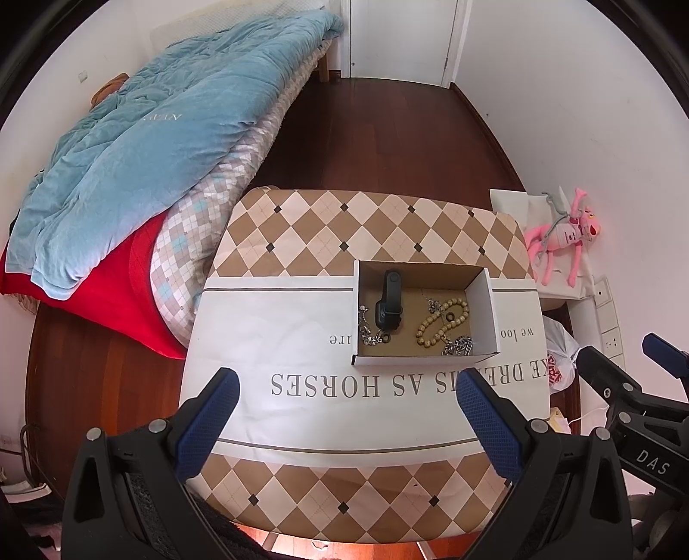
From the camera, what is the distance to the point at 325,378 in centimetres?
33.8

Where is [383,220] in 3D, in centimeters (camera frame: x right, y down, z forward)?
(6.5, -12.5, 44.5)

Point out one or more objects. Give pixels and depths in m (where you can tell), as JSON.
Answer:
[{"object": "silver chain", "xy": [370, 334]}, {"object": "blue quilt", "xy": [141, 142], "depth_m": 0.319}, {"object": "black smart band", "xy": [389, 304]}, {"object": "open cardboard box", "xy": [484, 302], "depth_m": 0.324}, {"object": "pink plush toy", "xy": [564, 235], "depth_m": 0.656}, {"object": "wooden bead bracelet", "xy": [443, 321]}]

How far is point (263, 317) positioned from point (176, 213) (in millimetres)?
278

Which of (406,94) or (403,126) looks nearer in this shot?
(403,126)

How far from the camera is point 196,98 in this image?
15.25 inches

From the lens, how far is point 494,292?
389 mm

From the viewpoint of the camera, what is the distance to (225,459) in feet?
0.93

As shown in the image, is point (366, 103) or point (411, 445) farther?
point (366, 103)

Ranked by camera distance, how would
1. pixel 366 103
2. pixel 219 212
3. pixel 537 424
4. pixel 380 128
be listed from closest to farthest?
pixel 537 424
pixel 219 212
pixel 380 128
pixel 366 103

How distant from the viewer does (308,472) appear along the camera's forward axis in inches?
11.13

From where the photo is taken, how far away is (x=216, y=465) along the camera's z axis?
0.911 ft

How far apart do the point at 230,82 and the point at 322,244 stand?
1.608ft

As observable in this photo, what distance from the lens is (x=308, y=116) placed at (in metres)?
1.38

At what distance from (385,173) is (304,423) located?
1.13 meters

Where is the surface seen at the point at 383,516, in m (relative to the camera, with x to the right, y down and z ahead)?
(0.050, 0.296, 0.254)

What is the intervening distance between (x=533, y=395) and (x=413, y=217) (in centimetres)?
36.9

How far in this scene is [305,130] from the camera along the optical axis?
4.281 feet
